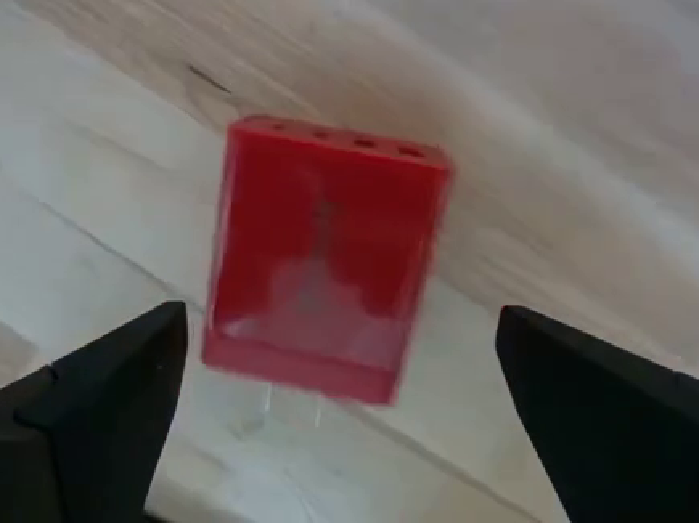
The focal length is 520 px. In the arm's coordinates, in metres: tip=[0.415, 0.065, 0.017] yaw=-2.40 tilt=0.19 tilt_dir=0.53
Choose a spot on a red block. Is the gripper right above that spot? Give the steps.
Red block: pixel (320, 259)
Going straight down, the gripper lands at: (347, 326)
Gap right in the image ≈ -0.007 m
Gap up in the image ≈ 0.015 m
Image right, in the arm's axes = (cos(yaw), sin(yaw)) = (cos(-2.40), sin(-2.40)) = (-0.737, -0.675)
Image up, in the arm's axes = (-sin(yaw), cos(yaw)) = (0.675, -0.737)
Move = gap right * image right + gap up * image up = -0.007 * (-0.737, -0.675) + 0.015 * (0.675, -0.737) = (0.015, -0.006) m
Goal = tip + move = (0.415, 0.065) + (0.015, -0.006) = (0.430, 0.059) m
Distance to move = sqrt(0.015^2 + (-0.006)^2) = 0.016 m
Lined up (within 0.02 m)? 0.016 < 0.02, so yes
